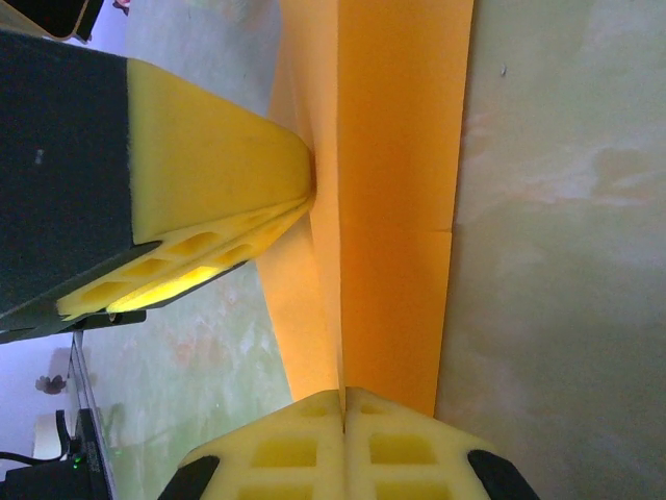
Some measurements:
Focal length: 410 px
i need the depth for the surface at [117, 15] approximately 58.6 cm
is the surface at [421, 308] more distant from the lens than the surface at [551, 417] yes
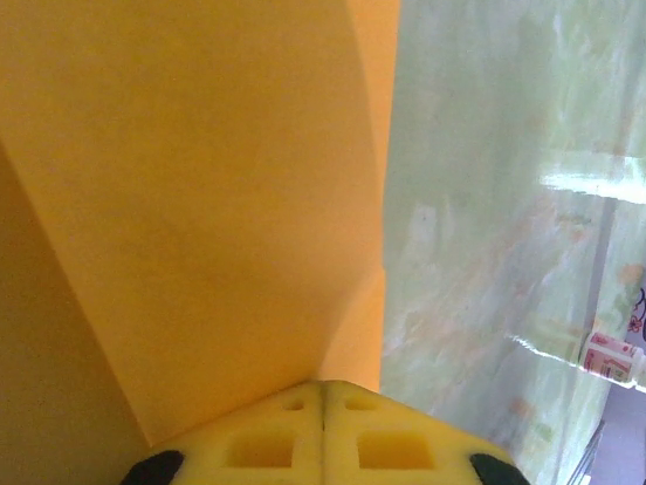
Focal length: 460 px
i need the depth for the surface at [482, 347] approximately 16.8 cm
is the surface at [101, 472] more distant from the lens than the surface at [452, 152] no
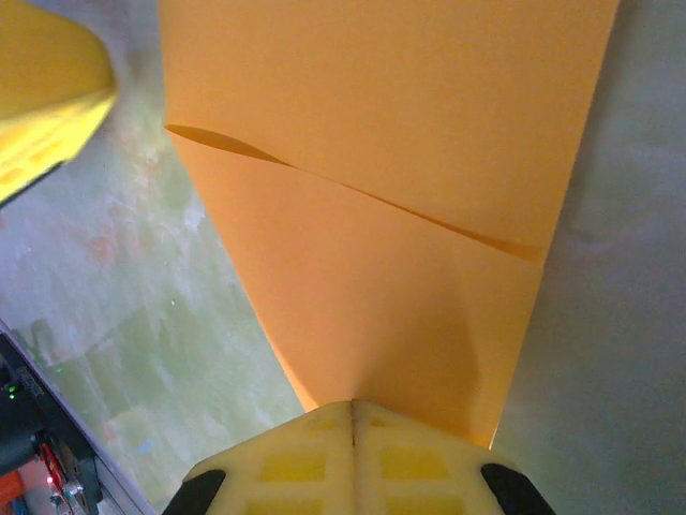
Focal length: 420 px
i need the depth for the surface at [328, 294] approximately 9.0 cm
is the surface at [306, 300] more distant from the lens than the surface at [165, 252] no
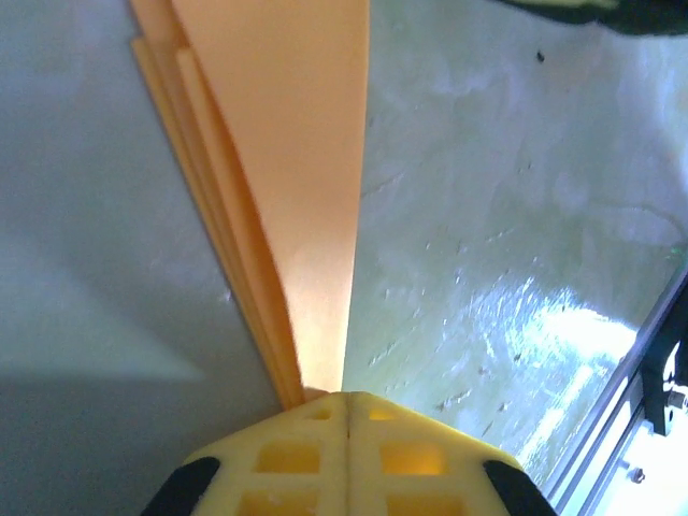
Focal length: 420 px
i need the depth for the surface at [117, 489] approximately 6.8 cm
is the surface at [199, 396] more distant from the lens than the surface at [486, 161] no
